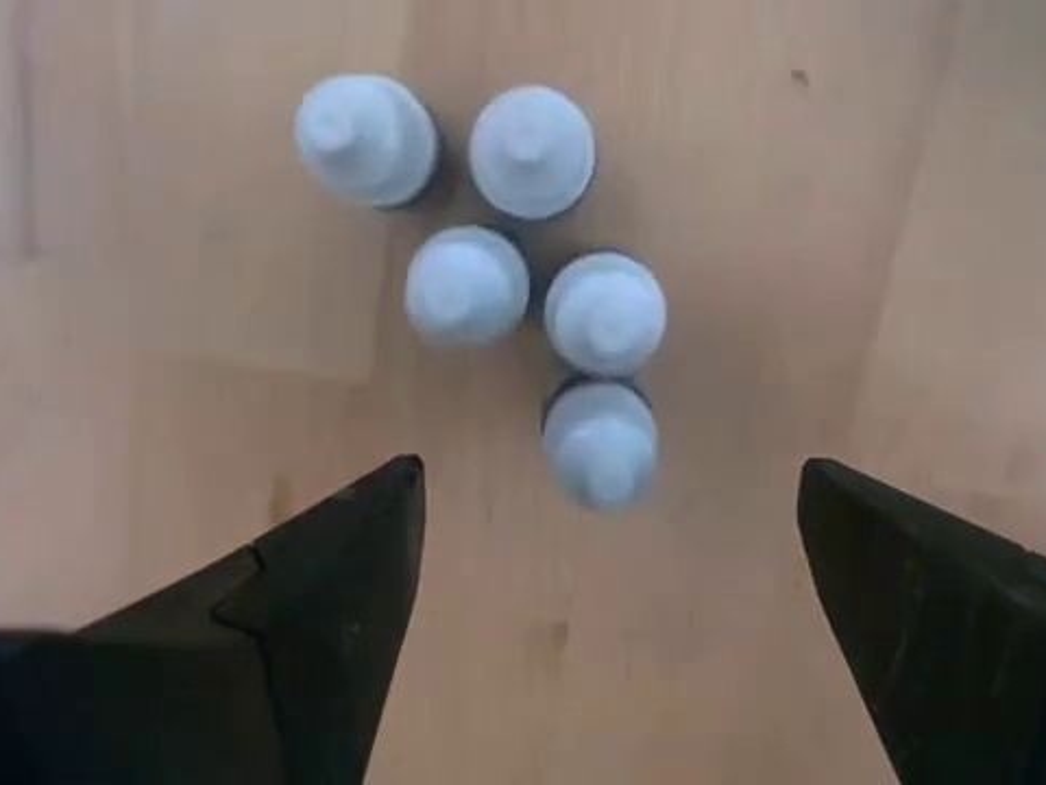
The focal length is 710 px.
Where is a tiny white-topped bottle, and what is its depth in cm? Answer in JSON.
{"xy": [365, 127], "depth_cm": 8.7}
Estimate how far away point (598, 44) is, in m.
0.123
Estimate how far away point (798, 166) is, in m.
0.127
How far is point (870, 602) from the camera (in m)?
0.084
